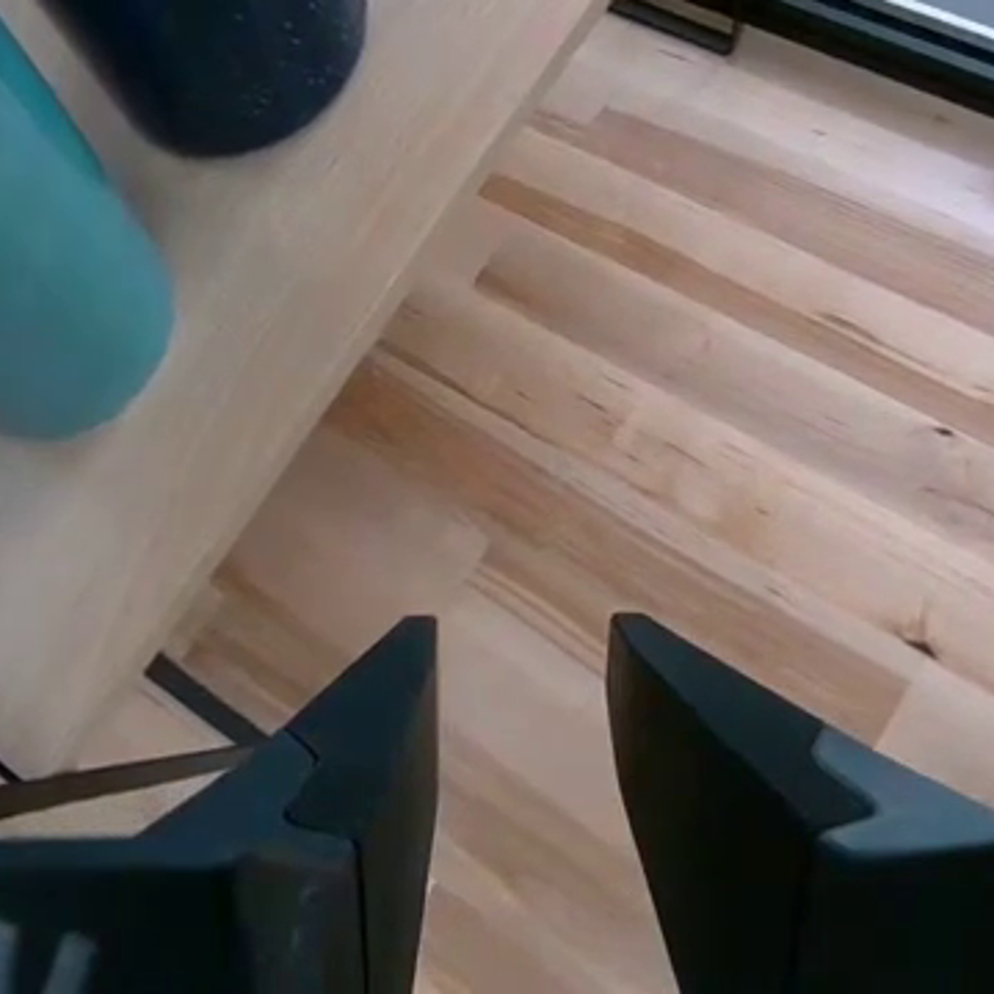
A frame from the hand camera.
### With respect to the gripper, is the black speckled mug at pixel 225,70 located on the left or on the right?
Hmm, left.

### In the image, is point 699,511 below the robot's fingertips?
No.

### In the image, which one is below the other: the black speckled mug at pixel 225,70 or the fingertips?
In the image, the fingertips are below the black speckled mug at pixel 225,70.

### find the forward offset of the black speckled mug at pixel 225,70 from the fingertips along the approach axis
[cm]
Around 17.3cm to go.

